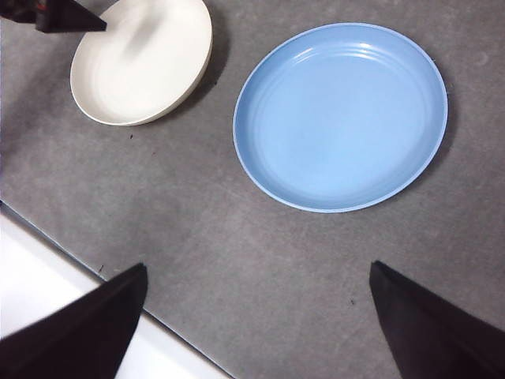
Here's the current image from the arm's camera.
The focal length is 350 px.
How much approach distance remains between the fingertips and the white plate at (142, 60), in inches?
roughly 15.1 in
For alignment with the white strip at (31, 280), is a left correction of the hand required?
yes
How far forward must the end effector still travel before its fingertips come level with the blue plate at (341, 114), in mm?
roughly 257 mm
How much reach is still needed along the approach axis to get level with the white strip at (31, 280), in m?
roughly 0.239 m
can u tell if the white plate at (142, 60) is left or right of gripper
left
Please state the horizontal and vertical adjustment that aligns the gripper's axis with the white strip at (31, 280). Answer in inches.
10.2 in left / 6.9 in down
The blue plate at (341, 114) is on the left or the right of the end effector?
right
